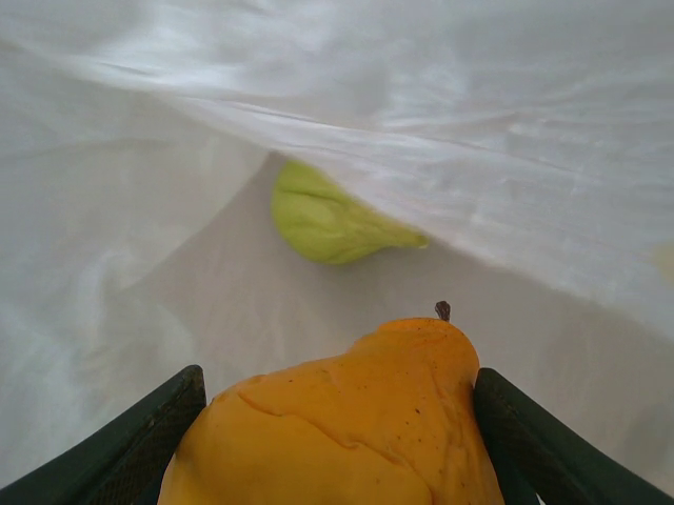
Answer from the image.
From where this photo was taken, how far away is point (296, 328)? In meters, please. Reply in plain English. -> In this image, the depth of point (296, 328) is roughly 0.255 m.
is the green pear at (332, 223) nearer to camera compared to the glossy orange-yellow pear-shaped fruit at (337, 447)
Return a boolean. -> false
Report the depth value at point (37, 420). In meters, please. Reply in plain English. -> The camera sees point (37, 420) at a depth of 0.319 m.
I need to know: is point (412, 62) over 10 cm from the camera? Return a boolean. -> true
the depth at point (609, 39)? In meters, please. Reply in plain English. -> Point (609, 39) sits 0.210 m from the camera.
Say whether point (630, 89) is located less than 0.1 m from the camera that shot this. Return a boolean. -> false
